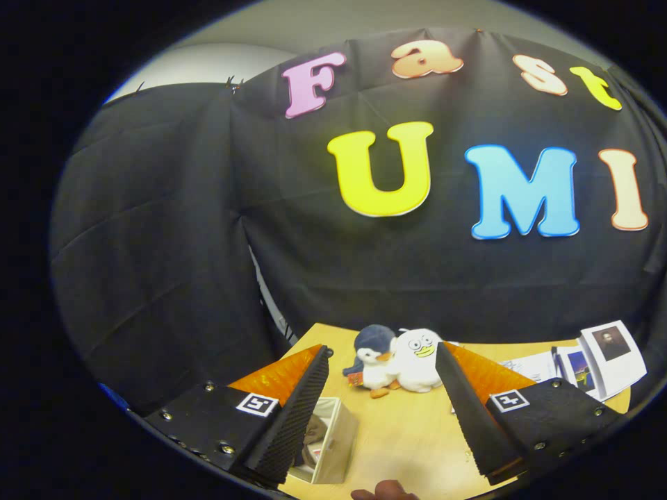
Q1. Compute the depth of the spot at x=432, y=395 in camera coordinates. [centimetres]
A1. 43.1 cm

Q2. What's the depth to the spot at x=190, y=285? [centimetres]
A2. 83.9 cm

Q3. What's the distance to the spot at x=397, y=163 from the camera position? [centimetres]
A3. 61.4 cm

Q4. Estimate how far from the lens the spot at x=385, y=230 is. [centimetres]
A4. 69.0 cm

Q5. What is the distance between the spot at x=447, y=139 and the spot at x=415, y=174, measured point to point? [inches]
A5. 6.2 in

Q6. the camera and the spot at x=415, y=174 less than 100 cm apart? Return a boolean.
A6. True

